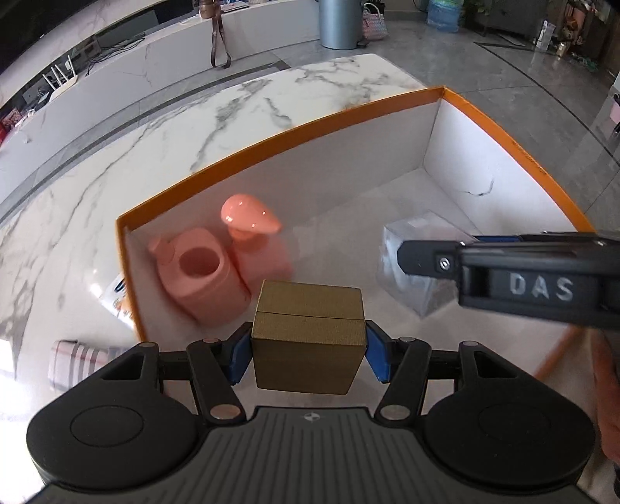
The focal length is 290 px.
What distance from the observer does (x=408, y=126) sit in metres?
0.24

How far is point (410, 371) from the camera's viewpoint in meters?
0.08

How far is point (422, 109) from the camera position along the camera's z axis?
0.23m

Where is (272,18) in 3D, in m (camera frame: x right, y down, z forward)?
(-0.208, -1.311, 1.160)

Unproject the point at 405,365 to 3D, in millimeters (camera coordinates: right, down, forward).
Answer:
(29, 33, 83)

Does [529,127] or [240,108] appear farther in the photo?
[529,127]

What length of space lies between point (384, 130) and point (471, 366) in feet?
0.69

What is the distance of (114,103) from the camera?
1127 mm

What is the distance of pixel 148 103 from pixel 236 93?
118.3cm

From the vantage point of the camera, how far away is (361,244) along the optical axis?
0.27 metres

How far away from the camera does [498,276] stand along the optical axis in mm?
75

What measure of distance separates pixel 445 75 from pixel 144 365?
165.3 centimetres

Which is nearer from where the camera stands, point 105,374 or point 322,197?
point 105,374

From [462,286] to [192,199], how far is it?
16.9 cm

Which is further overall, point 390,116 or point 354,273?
point 354,273

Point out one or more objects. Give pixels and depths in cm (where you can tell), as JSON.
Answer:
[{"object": "pink pump bottle", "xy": [255, 240]}, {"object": "white marble table", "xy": [116, 166], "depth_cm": 35.7}, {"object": "clear box", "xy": [421, 295]}, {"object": "orange-rimmed white box", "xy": [271, 143], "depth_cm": 18.4}, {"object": "gold box", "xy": [307, 333], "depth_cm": 12.9}, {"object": "pink cup", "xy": [197, 271], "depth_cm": 19.7}]

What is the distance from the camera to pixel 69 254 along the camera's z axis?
0.948 ft

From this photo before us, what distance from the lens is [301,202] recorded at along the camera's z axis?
25.4 centimetres
